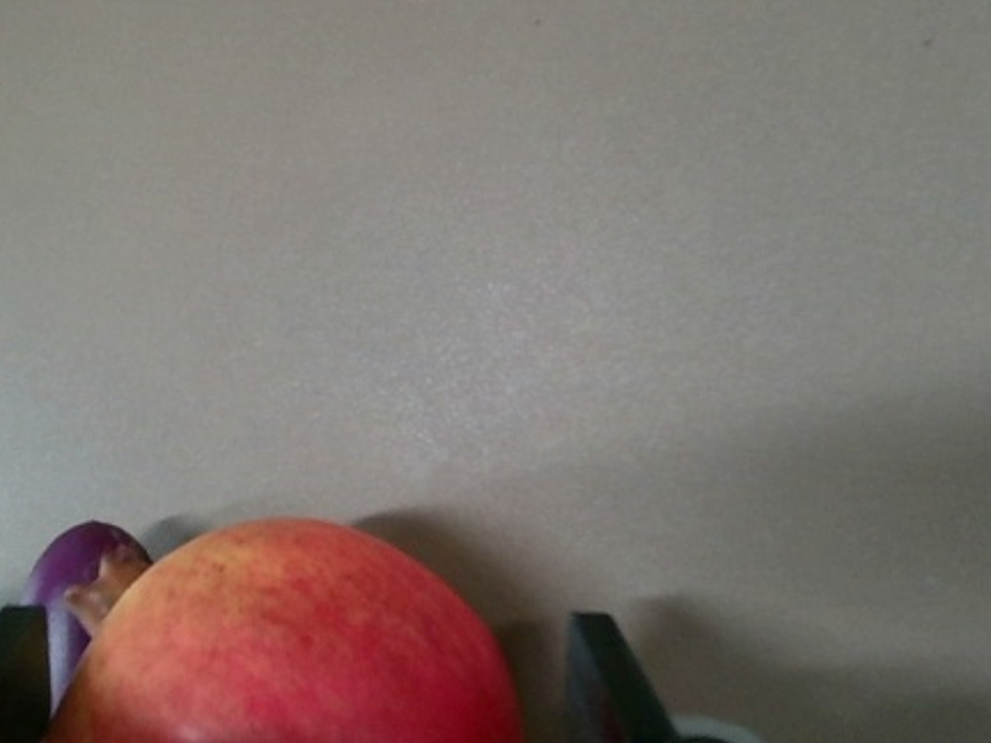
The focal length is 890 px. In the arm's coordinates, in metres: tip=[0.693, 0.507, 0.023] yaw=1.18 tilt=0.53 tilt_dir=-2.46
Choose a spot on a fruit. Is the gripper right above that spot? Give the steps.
Fruit: pixel (290, 695)
Going straight down, the gripper lands at: (316, 631)
Gap right in the picture ≈ 0.019 m (as if seen from straight overhead; perspective puts the point's pixel left of the landing spot)
Gap up in the picture ≈ 0.001 m
Picture right, in the arm's axes = (cos(yaw), sin(yaw)) = (cos(1.18), sin(1.18)) = (0.381, 0.925)
Picture up, in the arm's axes = (-sin(yaw), cos(yaw)) = (-0.925, 0.381)
Move = gap right × picture right + gap up × picture up = 0.019 × (0.381, 0.925) + 0.001 × (-0.925, 0.381) = (0.006, 0.018) m
Target = tip + move = (0.693, 0.507) + (0.006, 0.018) = (0.699, 0.525) m
Distance to move = √(0.006² + 0.018²) = 0.019 m
Lined up (within 0.02 m)? 0.019 < 0.02, so yes
